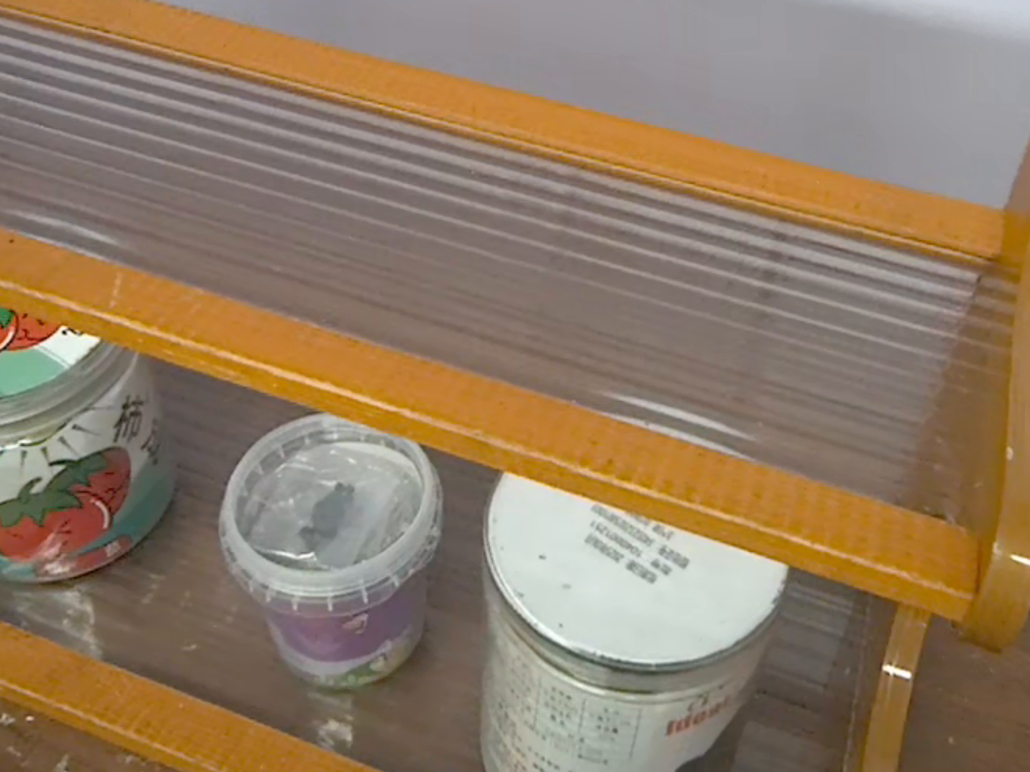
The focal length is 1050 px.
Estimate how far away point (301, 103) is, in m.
0.36
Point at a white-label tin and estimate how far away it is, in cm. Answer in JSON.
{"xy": [614, 672], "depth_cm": 26.2}
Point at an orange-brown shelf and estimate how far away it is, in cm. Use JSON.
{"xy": [206, 186], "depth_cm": 33.0}
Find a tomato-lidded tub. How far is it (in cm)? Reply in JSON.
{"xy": [21, 445], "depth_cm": 34.5}
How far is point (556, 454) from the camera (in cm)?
25.5
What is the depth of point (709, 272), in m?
0.31
